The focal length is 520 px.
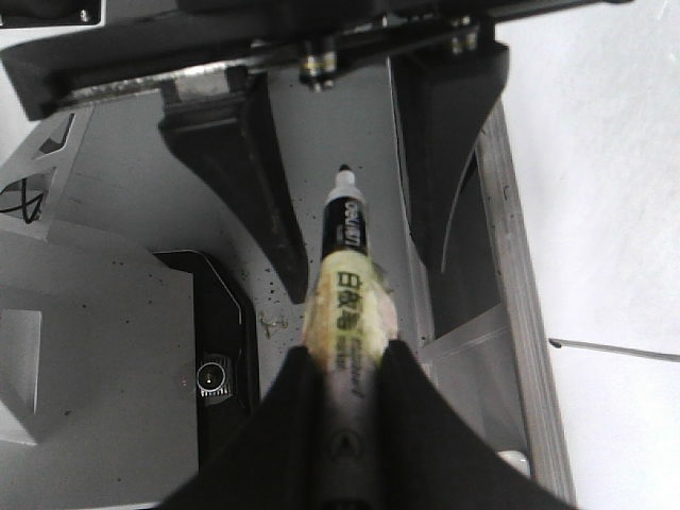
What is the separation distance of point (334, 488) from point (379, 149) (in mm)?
1209

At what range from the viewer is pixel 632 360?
252 millimetres

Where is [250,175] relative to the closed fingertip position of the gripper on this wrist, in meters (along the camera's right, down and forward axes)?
(-0.025, -0.050, 0.019)

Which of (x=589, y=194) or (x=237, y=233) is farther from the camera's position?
(x=237, y=233)

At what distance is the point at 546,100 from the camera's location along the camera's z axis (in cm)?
30.8

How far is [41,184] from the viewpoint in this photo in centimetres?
51.6

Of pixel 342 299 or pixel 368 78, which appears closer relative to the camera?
pixel 342 299

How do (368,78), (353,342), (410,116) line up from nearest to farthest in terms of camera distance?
(353,342), (410,116), (368,78)

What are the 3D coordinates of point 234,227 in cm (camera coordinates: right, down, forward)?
(-25.1, -3.7, 118.6)

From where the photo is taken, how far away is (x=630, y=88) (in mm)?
273

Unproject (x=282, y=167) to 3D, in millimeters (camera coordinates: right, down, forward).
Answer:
(-19, -24, 160)

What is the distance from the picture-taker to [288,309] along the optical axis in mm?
1130

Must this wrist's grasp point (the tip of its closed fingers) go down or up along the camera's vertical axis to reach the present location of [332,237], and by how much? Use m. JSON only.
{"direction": "up", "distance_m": 0.034}

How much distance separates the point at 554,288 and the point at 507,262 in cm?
3.0

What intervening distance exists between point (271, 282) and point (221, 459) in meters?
1.089

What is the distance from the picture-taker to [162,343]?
778 millimetres

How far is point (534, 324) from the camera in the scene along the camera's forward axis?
290 millimetres

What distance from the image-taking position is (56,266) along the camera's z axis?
0.587 metres

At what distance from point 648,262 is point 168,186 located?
3.656 ft

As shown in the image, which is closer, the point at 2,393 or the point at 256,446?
the point at 256,446

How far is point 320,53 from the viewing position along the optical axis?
0.122 meters

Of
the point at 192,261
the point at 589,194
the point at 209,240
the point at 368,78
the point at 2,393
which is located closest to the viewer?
the point at 589,194

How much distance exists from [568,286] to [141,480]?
61.4 cm

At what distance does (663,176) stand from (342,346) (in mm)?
217

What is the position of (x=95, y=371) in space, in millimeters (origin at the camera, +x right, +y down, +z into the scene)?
(-293, 150, 617)

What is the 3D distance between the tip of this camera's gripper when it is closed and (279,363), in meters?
1.007

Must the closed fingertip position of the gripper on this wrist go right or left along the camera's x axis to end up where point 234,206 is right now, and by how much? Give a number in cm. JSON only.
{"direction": "left", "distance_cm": 3.1}
